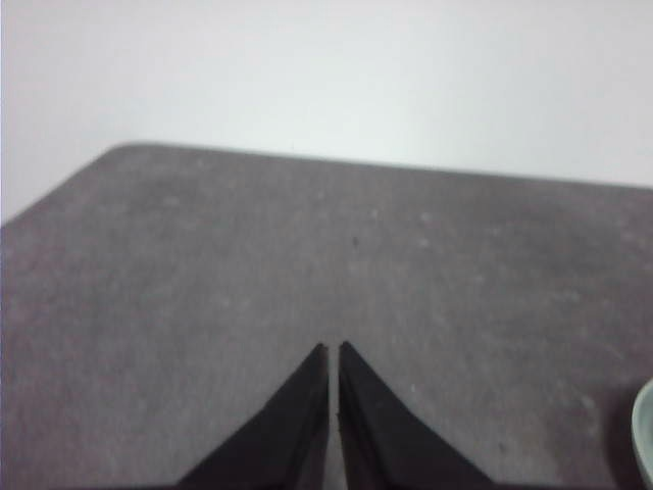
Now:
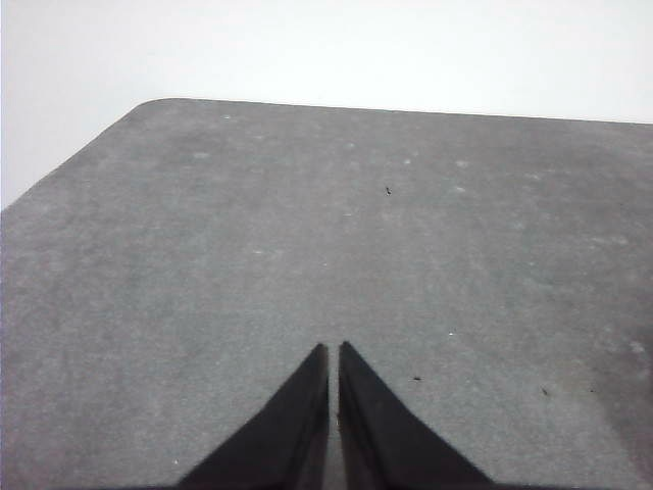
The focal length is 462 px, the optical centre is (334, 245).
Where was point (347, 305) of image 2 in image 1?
hidden
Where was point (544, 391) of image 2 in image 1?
[500, 446]
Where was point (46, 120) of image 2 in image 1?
[14, 160]
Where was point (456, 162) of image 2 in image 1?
[421, 215]
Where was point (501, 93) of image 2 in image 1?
[463, 150]
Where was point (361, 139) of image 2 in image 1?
[331, 189]
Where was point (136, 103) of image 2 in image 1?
[108, 146]
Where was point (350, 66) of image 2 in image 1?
[321, 120]
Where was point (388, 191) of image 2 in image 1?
[355, 242]
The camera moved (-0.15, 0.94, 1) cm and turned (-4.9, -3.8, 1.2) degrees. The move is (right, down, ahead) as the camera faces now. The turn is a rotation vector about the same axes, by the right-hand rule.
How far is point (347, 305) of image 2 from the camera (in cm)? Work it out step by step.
Match in image 1: hidden, so can't triangulate
Depth ≈ 31.8 cm
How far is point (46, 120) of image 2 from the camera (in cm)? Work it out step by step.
Match in image 1: (14, 160)
Lens distortion: small
With the camera's turn undone = (14, 160) rotated by (4.9, 3.8, -1.2) degrees = (50, 129)
Parallax in y = 129 − 120 = 9 px, too small to triangulate
Depth ≈ 70.7 cm
